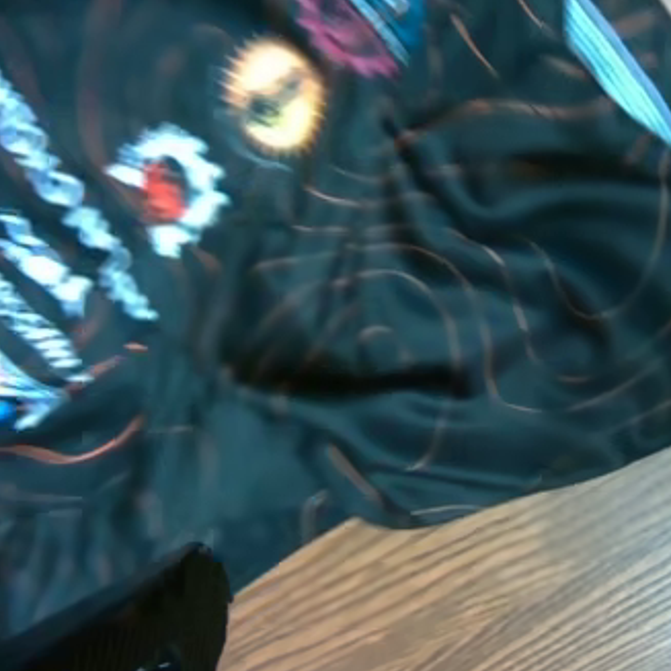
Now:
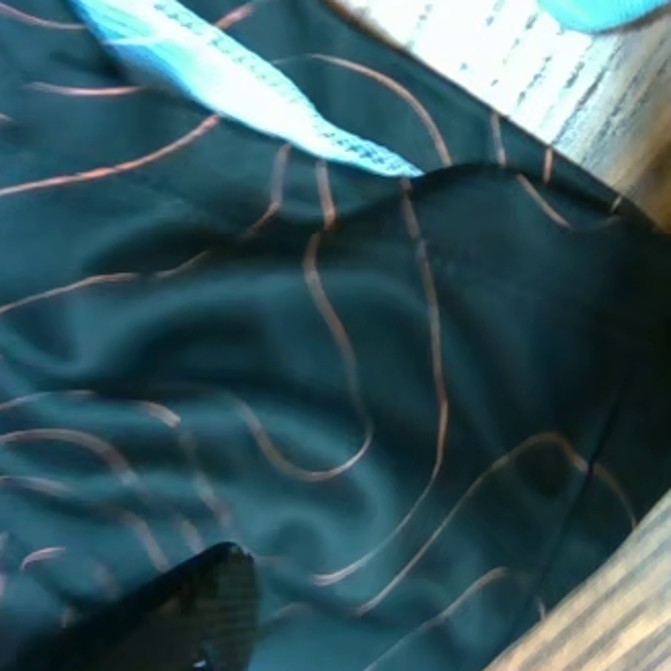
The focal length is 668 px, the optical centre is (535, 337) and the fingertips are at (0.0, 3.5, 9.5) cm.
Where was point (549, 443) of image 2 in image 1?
out of view
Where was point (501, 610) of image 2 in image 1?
out of view
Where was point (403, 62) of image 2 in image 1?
out of view
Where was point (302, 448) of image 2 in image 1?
[580, 294]
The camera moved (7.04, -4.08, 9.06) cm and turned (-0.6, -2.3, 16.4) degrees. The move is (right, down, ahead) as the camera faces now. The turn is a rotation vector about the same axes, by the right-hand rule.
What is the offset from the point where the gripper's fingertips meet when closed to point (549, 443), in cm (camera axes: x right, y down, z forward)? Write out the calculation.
In image 1: out of view, so can't triangulate
Depth ≈ 13.1 cm
Right of the camera = (x − centre x) × depth ÷ focal length = (549 − 535) × 13.1 ÷ 668 = 0.3 cm
Down from the camera = (y − centre y) × depth ÷ focal length = (443 − 337) × 13.1 ÷ 668 = 2.1 cm
Offset = (right, down, depth) − fingertips = (0.3, 2.1, 13.1) − (0.0, 3.5, 9.5) = (0.3, -1.4, 3.6) cm
Would the fingertips close on that exact spot? no
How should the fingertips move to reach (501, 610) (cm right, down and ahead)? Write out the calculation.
In image 1: out of view, so can't triangulate
Depth ≈ 14.7 cm
Right of the camera = (x − centre x) × depth ÷ focal length = (501 − 535) × 14.7 ÷ 668 = -0.7 cm
Down from the camera = (y − centre y) × depth ÷ focal length = (610 − 337) × 14.7 ÷ 668 = 6.0 cm
Offset = (right, down, depth) − fingertips = (-0.7, 6.0, 14.7) − (0.0, 3.5, 9.5) = (-0.7, 2.5, 5.2) cm
Would the fingertips close on that exact spot? no
